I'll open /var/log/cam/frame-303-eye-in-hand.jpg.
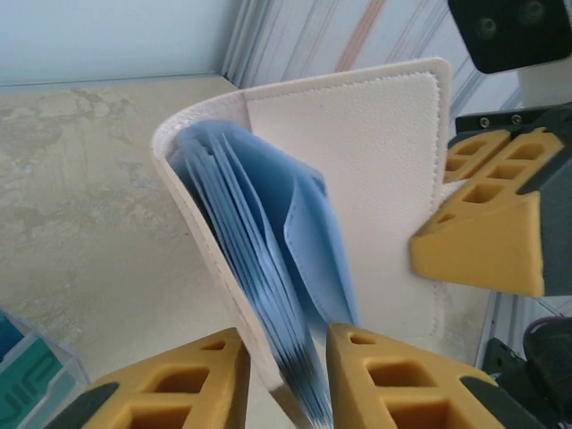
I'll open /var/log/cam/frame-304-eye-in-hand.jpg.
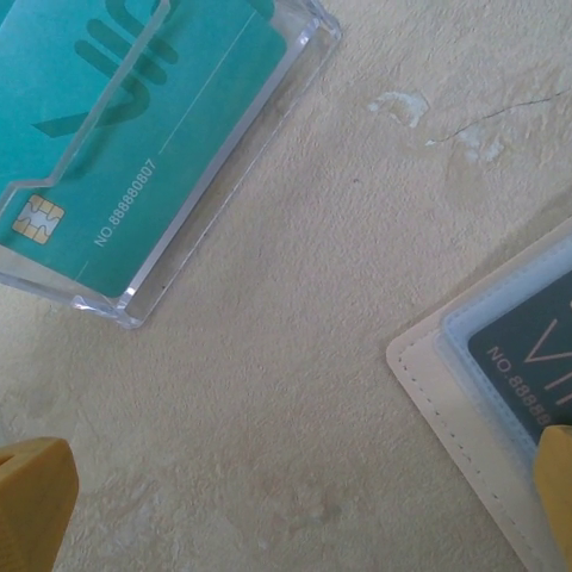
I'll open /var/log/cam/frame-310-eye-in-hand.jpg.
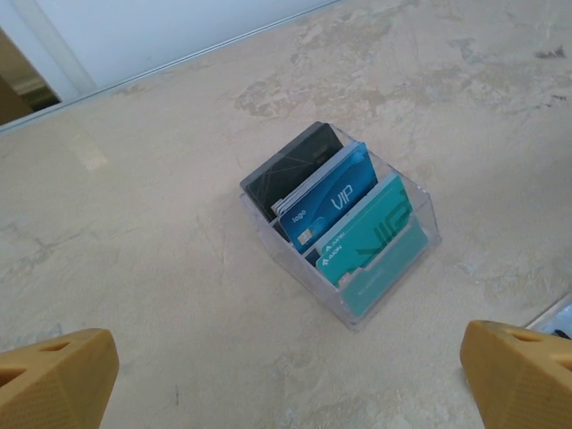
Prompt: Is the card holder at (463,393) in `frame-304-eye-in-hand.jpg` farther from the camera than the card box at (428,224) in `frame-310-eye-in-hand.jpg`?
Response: no

